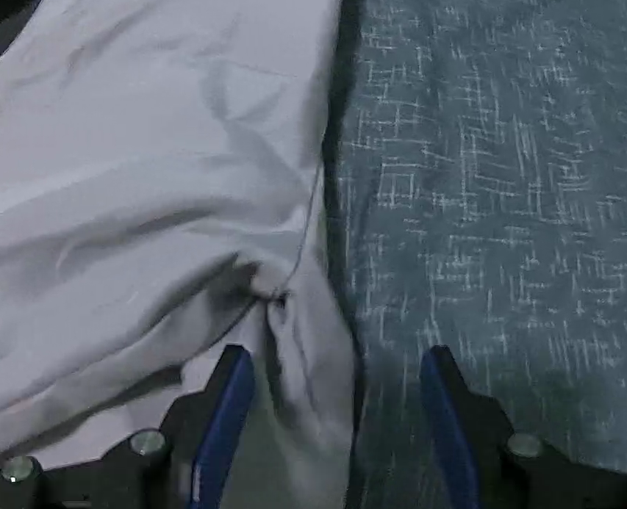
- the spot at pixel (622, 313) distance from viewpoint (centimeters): 14.9
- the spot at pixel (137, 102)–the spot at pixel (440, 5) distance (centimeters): 17.1
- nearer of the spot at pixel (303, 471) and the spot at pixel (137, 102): spot at pixel (303, 471)
